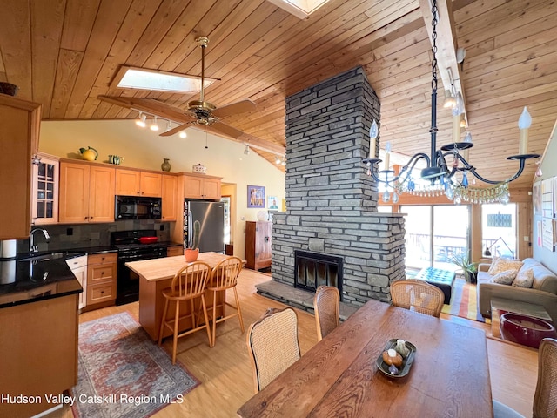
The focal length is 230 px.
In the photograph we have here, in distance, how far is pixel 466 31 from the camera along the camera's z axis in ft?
7.64

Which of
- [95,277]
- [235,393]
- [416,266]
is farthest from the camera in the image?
[416,266]

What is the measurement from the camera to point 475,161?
506 cm

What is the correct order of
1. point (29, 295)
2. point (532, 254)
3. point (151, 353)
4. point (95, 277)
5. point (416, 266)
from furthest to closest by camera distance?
point (416, 266), point (532, 254), point (95, 277), point (151, 353), point (29, 295)

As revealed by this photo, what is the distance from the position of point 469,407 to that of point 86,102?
4.61 m

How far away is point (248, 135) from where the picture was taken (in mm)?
5180

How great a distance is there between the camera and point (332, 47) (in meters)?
2.53

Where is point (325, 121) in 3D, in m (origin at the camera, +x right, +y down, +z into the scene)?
(0.69, -1.30, 3.45)

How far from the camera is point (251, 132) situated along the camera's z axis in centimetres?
526

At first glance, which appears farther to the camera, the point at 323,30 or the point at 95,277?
the point at 95,277

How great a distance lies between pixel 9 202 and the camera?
1601 millimetres

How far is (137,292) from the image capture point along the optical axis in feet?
12.8

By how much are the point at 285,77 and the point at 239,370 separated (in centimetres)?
349

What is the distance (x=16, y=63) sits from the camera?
1.89 metres

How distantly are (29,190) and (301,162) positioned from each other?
3082mm

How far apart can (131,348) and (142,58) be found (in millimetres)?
2990

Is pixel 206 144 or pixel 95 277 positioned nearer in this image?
pixel 95 277

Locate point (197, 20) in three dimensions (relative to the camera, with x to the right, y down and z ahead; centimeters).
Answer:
(-66, -152, 188)

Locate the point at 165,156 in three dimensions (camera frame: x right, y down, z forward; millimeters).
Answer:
(-2376, -1110, 4898)

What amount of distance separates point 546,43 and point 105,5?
4023 millimetres

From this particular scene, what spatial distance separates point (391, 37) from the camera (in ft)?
7.89

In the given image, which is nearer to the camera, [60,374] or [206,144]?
[60,374]

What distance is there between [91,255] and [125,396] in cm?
237
